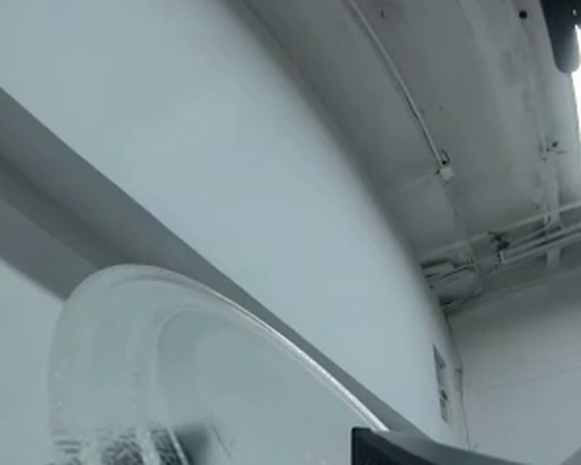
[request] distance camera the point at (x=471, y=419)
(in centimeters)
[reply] Maybe 199 cm.
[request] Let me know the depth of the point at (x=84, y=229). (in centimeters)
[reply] 52 cm or so.
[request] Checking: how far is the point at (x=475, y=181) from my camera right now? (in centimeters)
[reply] Roughly 221 cm.
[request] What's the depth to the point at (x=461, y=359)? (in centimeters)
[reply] Roughly 245 cm from the viewpoint.
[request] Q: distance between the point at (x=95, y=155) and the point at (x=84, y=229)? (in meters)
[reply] 0.17 m or so.
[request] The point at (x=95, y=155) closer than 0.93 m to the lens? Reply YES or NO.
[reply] YES
